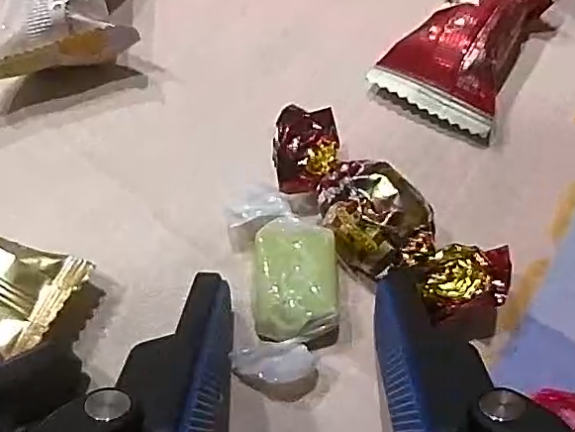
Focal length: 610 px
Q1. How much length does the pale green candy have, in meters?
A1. About 0.025 metres.

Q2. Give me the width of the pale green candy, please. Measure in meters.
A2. About 0.017 metres.

